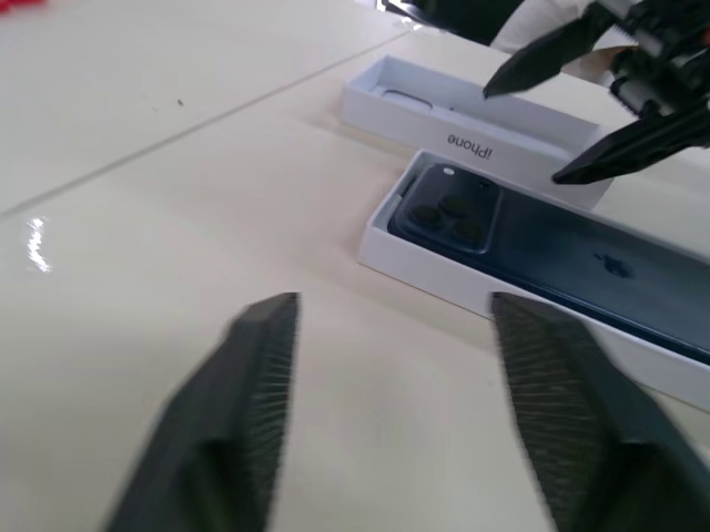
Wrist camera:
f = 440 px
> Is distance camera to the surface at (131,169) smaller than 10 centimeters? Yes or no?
no
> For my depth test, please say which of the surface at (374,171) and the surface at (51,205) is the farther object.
the surface at (374,171)
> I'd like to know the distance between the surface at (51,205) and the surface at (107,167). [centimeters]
3.6 centimeters
